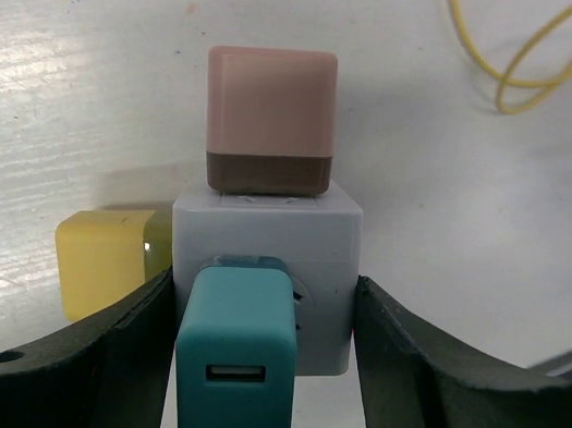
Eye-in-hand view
- I'm curious how wide the brown plug located at (272, 121) is. In cm, please.
- 4.0 centimetres
- If I drew a straight line from the teal USB charger located at (235, 371) to the yellow plug located at (104, 261), how long would it be? In cm, please.
- 8.2 centimetres
- For this image, determine the depth of the white cube socket located at (266, 241). In cm, please.
- 12.8 centimetres
